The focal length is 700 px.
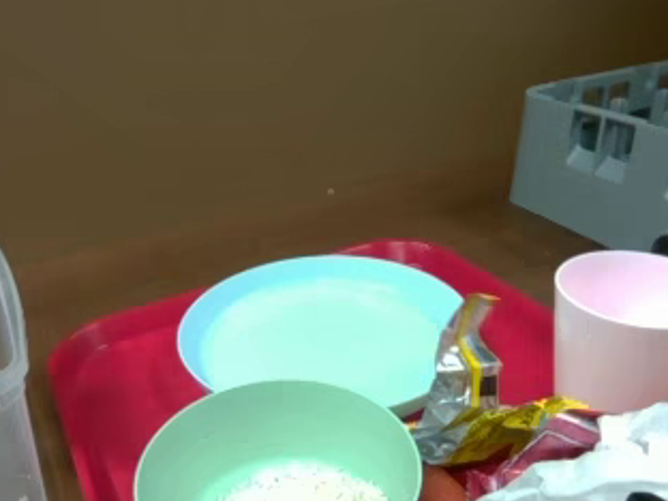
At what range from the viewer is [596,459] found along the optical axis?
22.5 cm

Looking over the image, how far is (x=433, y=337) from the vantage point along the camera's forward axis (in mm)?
449

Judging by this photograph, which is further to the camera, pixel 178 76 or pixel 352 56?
pixel 352 56

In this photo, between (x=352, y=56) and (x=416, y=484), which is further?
(x=352, y=56)

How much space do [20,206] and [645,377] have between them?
0.484 metres

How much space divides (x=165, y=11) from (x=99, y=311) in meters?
0.252

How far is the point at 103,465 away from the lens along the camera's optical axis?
35.4cm

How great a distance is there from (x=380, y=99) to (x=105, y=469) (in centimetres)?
46.3

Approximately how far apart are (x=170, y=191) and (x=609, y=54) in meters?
0.522

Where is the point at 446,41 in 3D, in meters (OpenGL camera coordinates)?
(0.110, 0.206, -0.707)

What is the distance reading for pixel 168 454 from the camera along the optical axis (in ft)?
1.012

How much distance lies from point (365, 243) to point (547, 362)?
213mm

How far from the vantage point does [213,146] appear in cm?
63.0

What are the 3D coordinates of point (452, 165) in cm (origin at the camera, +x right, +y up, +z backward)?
(12.5, 9.0, -76.0)

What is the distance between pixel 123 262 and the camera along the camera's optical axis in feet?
1.899

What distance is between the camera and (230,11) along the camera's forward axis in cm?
59.4

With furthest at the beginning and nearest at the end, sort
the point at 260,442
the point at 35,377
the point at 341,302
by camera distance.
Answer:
the point at 341,302
the point at 35,377
the point at 260,442

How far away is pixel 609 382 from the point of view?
0.320m

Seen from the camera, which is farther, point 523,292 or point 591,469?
point 523,292

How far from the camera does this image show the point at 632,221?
54.2 cm

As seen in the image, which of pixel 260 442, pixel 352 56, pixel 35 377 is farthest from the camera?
pixel 352 56

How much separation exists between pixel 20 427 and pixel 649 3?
802 mm

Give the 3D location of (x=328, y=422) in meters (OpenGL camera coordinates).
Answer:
(-0.003, -0.083, -0.334)
